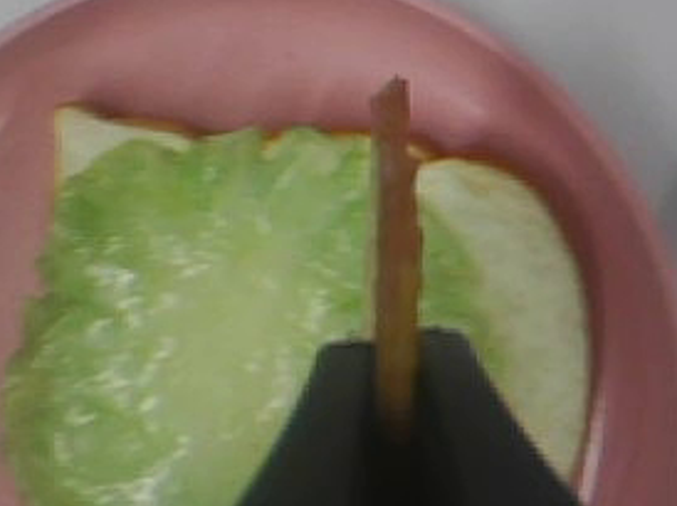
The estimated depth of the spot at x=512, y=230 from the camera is 296 mm.
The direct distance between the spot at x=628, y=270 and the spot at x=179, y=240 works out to 108 mm.
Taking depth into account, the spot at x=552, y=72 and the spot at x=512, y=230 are 50 mm apart.
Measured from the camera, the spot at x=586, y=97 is 321 mm away.
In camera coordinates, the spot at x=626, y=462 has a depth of 311 mm.
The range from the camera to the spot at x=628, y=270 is 299 mm.
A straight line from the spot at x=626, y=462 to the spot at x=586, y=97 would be 92 mm long.
